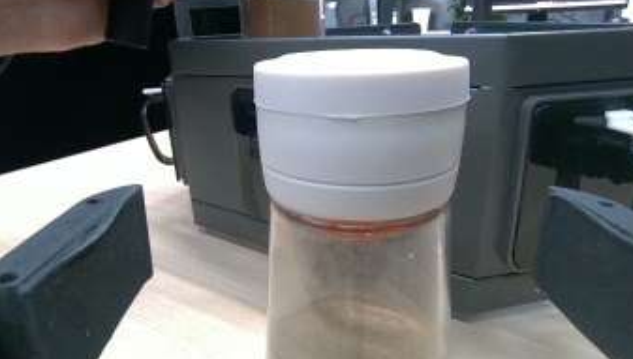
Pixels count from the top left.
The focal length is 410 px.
**Question:** is the spot at [55, 100] nearer to camera compared to the white-capped shaker located at [359, 218]
Answer 'can't see it' if you can't see it.
**Answer:** no

**Question:** Which sits further from the lens, the spot at [391, 173] or the spot at [256, 200]? Reply in plain English.
**Answer:** Of the spot at [256, 200] and the spot at [391, 173], the one with the larger depth is the spot at [256, 200].

